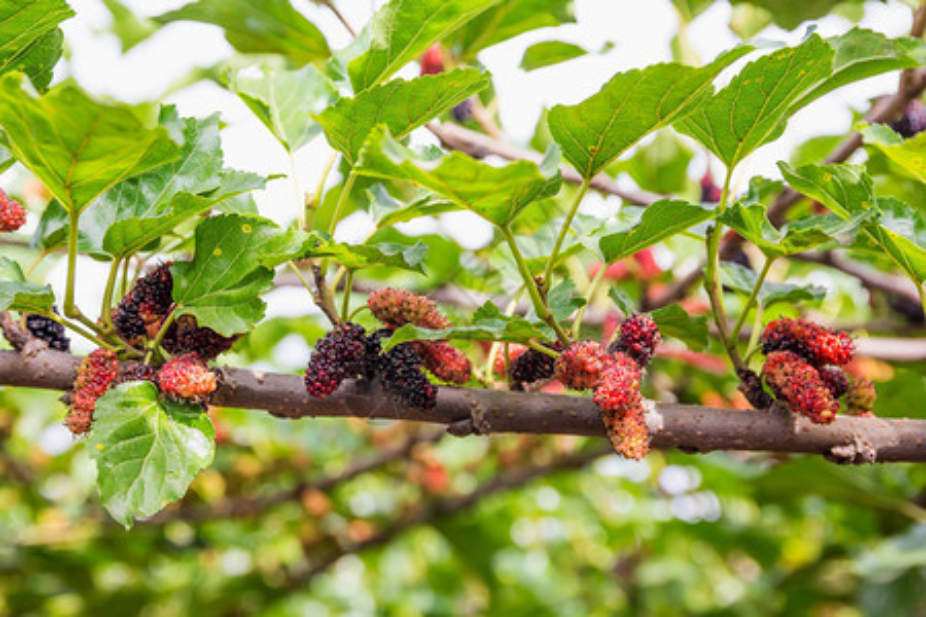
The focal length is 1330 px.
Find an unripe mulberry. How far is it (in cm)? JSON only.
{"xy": [807, 342], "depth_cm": 39.6}
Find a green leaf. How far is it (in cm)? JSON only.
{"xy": [464, 177], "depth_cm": 32.3}
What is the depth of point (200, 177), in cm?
37.0
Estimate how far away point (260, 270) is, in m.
0.363
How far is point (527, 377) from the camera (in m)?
0.397
